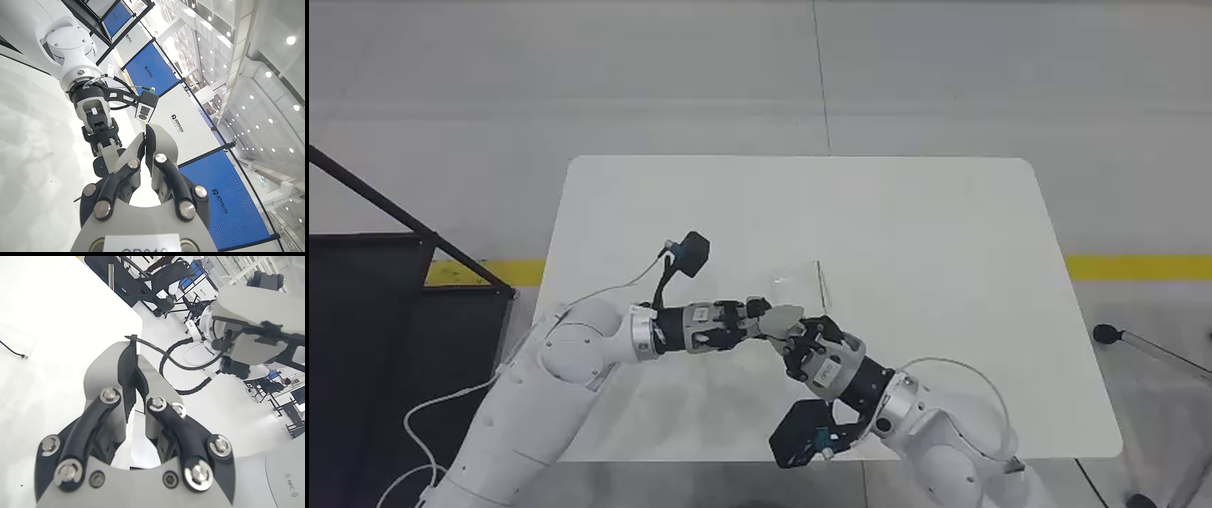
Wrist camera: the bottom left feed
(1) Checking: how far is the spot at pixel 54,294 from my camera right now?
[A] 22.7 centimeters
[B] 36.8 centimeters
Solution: [B] 36.8 centimeters
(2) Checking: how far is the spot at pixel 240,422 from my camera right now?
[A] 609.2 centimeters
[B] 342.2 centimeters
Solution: [B] 342.2 centimeters
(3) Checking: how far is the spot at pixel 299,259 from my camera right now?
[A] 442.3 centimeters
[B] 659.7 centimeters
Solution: [A] 442.3 centimeters
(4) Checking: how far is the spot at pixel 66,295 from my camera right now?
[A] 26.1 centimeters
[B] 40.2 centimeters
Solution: [B] 40.2 centimeters
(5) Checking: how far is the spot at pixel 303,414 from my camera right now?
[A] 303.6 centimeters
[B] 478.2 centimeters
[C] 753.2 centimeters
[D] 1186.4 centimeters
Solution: [B] 478.2 centimeters
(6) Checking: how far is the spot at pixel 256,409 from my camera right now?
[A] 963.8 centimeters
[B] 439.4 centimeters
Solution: [B] 439.4 centimeters
